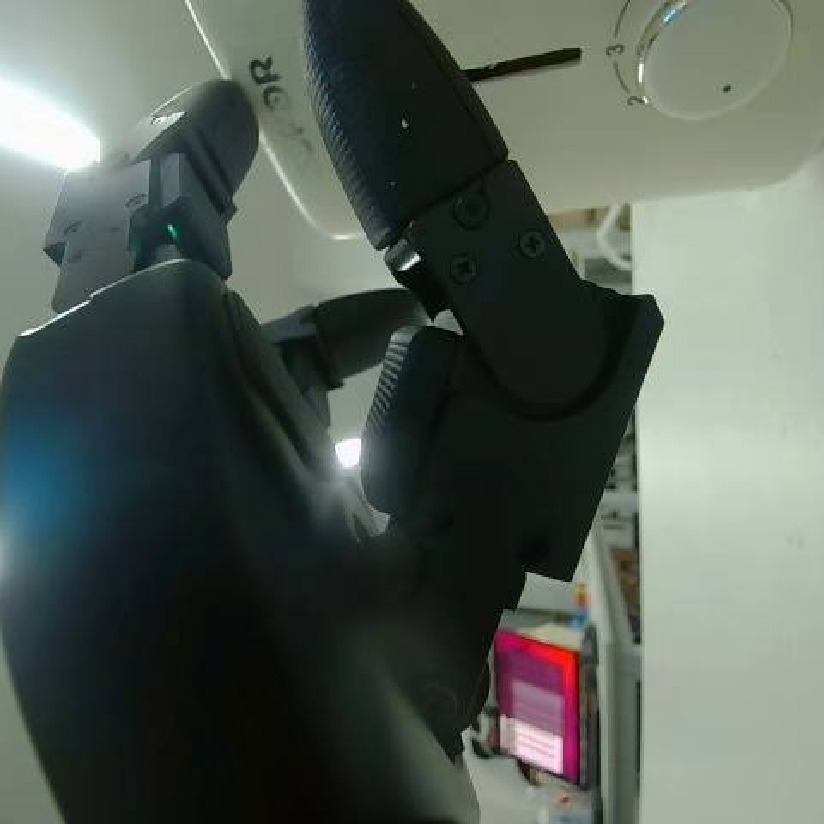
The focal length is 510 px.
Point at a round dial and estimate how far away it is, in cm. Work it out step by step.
Position in the image: (701, 54)
Edges: (639, 60), (785, 60)
Span in pixels = 785 - 639 = 146 px
Physical span: about 2.9 cm
Depth = focal length * physical span / span in pixels = 510 * 2.9 / 146 = 10.1 cm
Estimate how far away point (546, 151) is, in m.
0.15
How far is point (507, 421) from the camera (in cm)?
7.5
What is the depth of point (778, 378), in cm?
19.8
